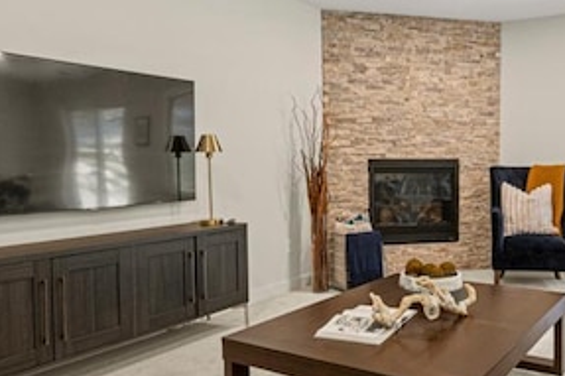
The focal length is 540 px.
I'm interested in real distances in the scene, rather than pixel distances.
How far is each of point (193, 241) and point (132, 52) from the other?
1.25 metres

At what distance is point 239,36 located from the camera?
428cm

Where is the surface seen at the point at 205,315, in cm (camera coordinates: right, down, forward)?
(-43, 78, 351)

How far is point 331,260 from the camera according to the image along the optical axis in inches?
182

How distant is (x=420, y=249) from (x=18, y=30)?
357 centimetres

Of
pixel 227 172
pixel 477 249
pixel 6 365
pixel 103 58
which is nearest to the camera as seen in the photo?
pixel 6 365

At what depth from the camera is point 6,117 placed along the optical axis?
120 inches

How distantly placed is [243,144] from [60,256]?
5.79 feet

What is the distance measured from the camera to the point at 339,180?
4997 millimetres

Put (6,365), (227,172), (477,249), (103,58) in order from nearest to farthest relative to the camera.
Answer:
(6,365)
(103,58)
(227,172)
(477,249)

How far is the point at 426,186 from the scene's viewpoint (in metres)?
5.21

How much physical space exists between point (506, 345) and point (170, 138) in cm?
258

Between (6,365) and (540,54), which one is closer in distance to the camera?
(6,365)

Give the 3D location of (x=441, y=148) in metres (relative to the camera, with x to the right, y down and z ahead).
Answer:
(1.59, -0.39, 5.14)

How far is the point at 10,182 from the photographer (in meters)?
3.08

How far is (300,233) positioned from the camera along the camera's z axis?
191 inches

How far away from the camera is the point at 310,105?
489 cm

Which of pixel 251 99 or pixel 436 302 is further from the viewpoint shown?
pixel 251 99

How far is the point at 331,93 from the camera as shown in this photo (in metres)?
5.00

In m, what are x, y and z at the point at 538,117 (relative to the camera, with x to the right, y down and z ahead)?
(2.52, -0.70, 4.94)

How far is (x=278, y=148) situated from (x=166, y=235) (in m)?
1.56

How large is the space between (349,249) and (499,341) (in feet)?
8.14
